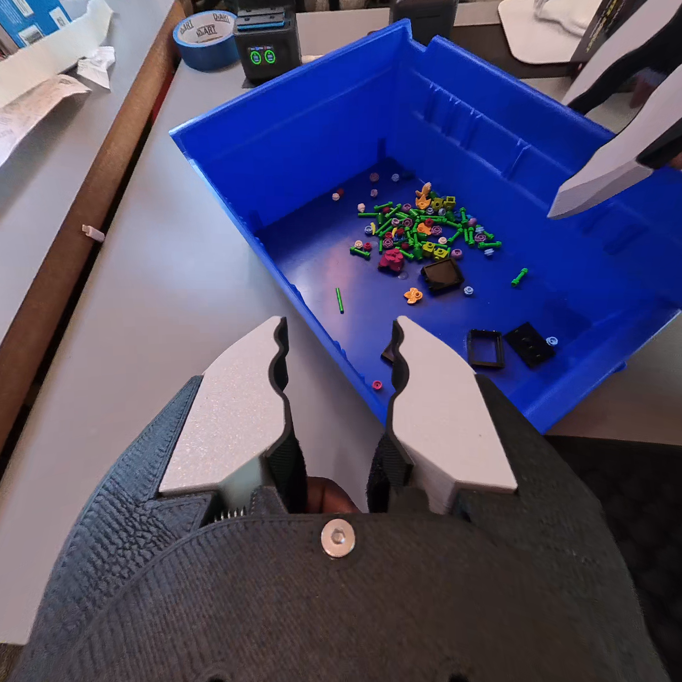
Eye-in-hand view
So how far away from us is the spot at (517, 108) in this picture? Approximately 19.9 cm.
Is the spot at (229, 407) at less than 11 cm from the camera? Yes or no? yes
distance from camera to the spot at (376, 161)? Depth: 31.2 cm.
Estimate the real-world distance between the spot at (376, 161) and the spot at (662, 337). They're about 30.3 cm apart.
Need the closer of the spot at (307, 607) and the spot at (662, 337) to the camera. The spot at (307, 607), by the look of it.
